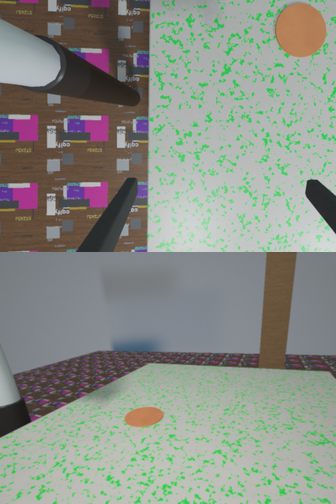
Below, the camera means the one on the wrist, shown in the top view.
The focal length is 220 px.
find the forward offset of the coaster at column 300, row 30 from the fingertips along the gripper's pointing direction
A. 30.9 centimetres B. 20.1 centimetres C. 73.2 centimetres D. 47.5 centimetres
A.
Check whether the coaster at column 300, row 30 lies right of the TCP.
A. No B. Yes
B.
